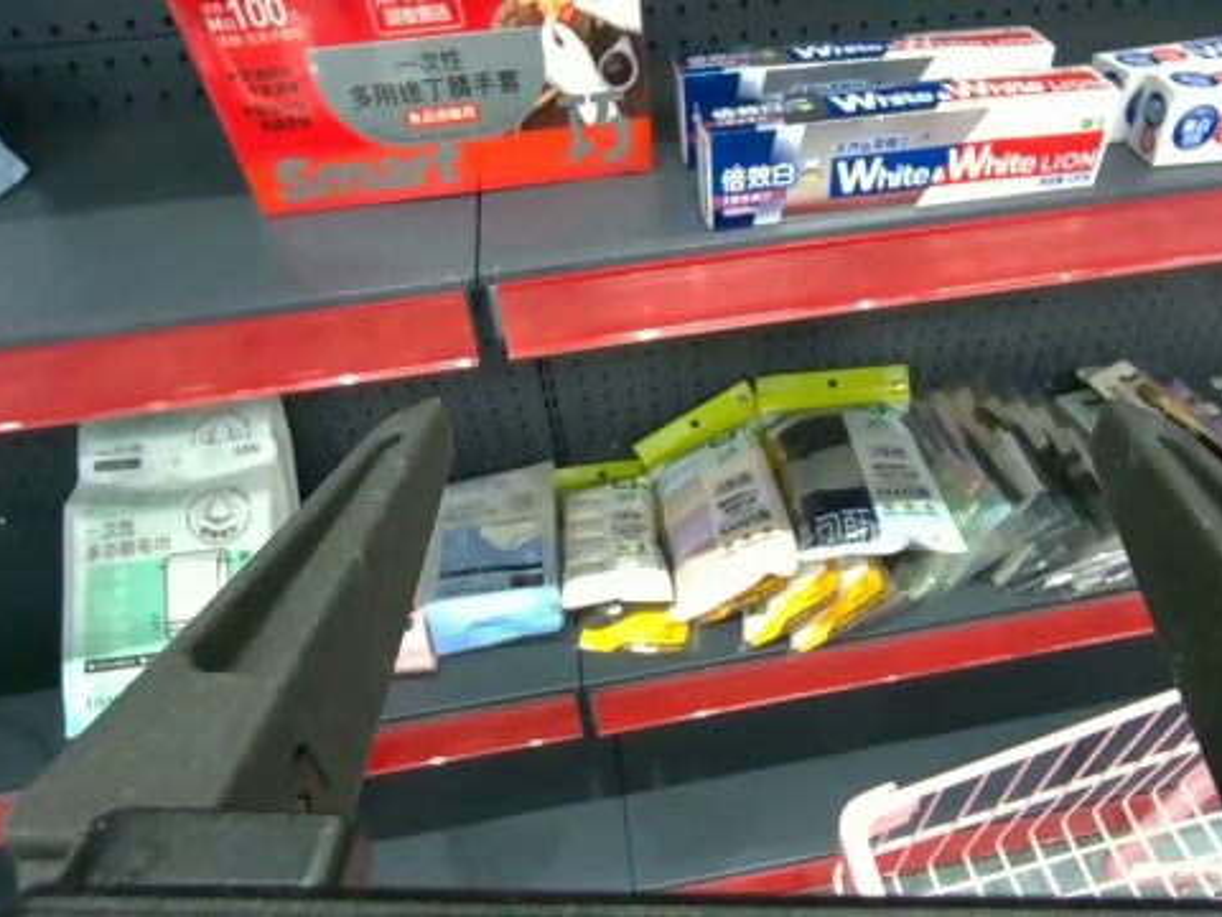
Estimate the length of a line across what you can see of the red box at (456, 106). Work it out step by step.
Actual size ≈ 23.4 cm
Opposite edges: (217, 106), (647, 106)
Size in pixels = 647 − 217 = 430 px
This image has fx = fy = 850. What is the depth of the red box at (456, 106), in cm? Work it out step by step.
Depth = focal length × actual size ÷ size in pixels = 850 × 23.4 ÷ 430 = 46.3 cm
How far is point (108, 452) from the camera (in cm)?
74.6
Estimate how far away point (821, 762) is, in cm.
107.3
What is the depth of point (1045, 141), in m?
0.458
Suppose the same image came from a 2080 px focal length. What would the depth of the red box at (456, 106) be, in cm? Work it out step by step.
Depth = focal length × actual size ÷ size in pixels = 2080 × 23.4 ÷ 430 = 113.2 cm
